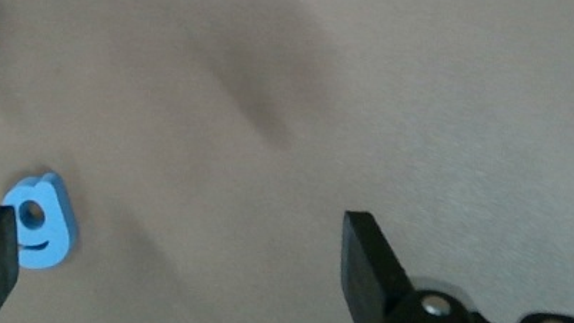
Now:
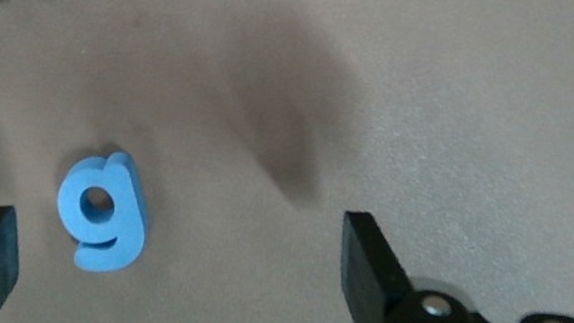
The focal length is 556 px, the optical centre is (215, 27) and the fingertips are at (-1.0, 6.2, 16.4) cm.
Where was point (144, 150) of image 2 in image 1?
[69, 170]
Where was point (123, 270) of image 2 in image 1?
[54, 267]
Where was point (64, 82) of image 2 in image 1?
[5, 118]
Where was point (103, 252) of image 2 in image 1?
[38, 252]
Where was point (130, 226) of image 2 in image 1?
[57, 231]
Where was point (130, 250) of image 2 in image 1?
[59, 251]
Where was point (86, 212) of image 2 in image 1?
[24, 220]
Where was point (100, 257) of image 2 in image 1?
[37, 257]
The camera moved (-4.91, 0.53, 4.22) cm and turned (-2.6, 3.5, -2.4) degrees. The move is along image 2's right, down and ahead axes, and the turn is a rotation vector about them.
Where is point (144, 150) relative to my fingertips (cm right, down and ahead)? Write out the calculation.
Match in image 1: (69, 170)
Lens distortion: small
With the camera's turn undone = (69, 170) rotated by (2.6, -3.5, 2.4) degrees = (28, 139)
Shift in x = 28 - 144 = -116 px
Pixels from centre = 28 - 215 = -187 px
Depth = (focal length * move right - pixels from centre * move ahead) / shift = (556 * (-4.91) - (-187) * 4.22) / (-116) = (-2729.96 - (-789.14)) / (-116) = -1940.82 / (-116) = 16.7 cm
Right of the camera = (x - centre x) * depth / focal length = (144 - 215) * 16.7 / 556 = -2.1 cm
Down from the camera = (y - centre y) * depth / focal length = (150 - 27) * 16.7 / 556 = 3.7 cm
Offset = (right, down, depth) - fingertips = (-2.1, 3.7, 16.7) - (-1.0, 6.2, 16.4) = (-1.1, -2.5, 0.3) cm
Between the fingers? no
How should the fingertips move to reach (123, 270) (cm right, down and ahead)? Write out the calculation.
Match in image 1: (54, 267)
Lens distortion: small
With the camera's turn undone = (54, 267) rotated by (2.6, -3.5, 2.4) degrees = (10, 234)
Shift in x = 10 - 123 = -113 px
Pixels from centre = 10 - 215 = -205 px
Depth = (focal length * move right - pixels from centre * move ahead) / shift = (556 * (-4.91) - (-205) * 4.22) / (-113) = (-2729.96 - (-865.1)) / (-113) = -1864.86 / (-113) = 16.5 cm
Right of the camera = (x - centre x) * depth / focal length = (123 - 215) * 16.5 / 556 = -2.7 cm
Down from the camera = (y - centre y) * depth / focal length = (270 - 27) * 16.5 / 556 = 7.2 cm
Offset = (right, down, depth) - fingertips = (-2.7, 7.2, 16.5) - (-1.0, 6.2, 16.4) = (-1.7, 1.0, 0.1) cm
Between the fingers? maybe
